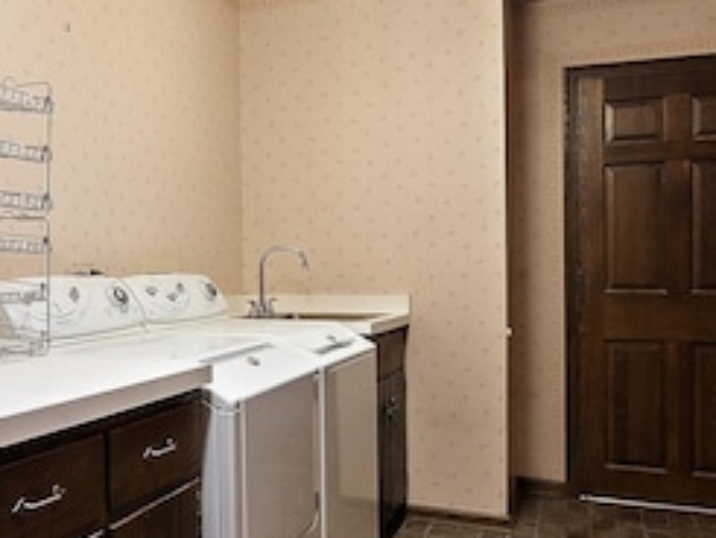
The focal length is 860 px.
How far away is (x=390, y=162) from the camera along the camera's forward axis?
429 cm

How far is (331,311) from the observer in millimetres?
4305

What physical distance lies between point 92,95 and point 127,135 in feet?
0.95

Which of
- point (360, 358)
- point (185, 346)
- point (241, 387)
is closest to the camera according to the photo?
point (241, 387)

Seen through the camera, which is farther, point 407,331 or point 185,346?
point 407,331

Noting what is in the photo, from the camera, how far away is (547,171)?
4844 millimetres

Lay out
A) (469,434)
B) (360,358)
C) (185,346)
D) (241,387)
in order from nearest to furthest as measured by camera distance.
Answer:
1. (241,387)
2. (185,346)
3. (360,358)
4. (469,434)

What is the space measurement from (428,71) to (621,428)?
2047mm

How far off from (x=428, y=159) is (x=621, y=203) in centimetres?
111

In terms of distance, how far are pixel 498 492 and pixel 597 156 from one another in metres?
1.78

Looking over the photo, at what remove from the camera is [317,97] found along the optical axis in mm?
4389

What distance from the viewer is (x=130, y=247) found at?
324 centimetres

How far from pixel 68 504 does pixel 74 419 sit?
0.15 meters

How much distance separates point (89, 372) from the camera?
167cm

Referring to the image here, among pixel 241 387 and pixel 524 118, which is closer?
pixel 241 387

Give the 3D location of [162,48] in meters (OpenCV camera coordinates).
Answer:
(-0.83, -0.94, 3.58)

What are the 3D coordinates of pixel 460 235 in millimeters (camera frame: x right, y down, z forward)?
(429, -154, 4207)

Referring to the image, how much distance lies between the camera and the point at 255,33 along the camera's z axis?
4460 mm

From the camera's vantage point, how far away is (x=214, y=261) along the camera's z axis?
410cm

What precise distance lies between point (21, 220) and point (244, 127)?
7.19ft

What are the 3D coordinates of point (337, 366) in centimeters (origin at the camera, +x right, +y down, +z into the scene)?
(-8, 30, 273)

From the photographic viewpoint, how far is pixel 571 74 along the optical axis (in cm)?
483

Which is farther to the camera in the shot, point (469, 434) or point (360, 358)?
point (469, 434)
